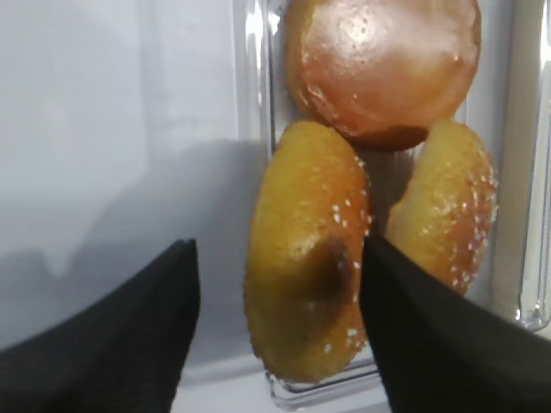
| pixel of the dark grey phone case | Not found |
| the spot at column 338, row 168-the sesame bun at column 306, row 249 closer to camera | The sesame bun at column 306, row 249 |
